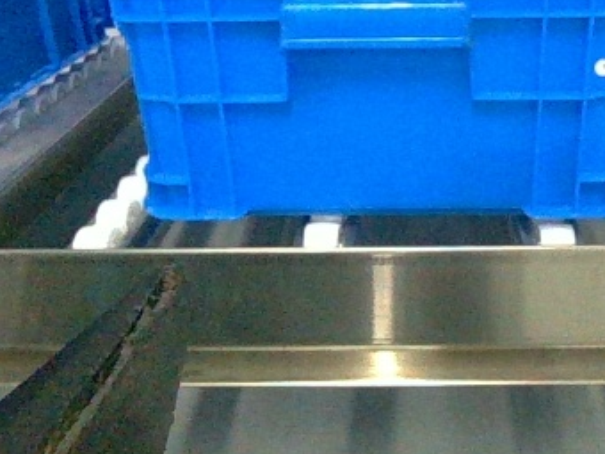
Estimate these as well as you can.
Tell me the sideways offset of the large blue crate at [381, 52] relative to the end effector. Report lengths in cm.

left 2.8 centimetres

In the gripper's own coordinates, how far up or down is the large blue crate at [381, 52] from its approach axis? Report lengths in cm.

down 9.1 centimetres

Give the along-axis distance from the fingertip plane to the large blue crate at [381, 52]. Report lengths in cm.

28.6 centimetres

